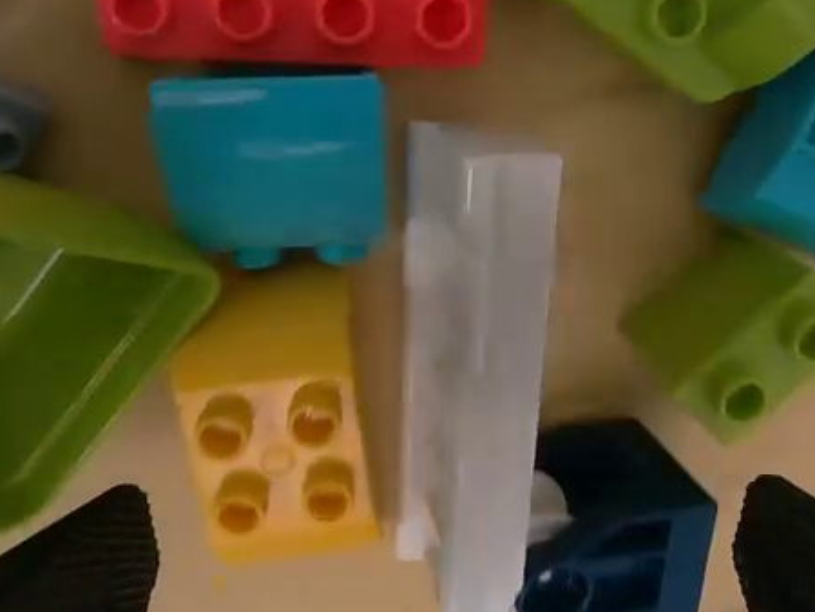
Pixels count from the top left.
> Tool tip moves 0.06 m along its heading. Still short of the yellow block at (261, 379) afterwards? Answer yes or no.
No.
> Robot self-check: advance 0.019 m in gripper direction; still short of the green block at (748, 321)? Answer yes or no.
Yes.
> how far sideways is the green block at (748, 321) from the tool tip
Something like 0.053 m to the right.
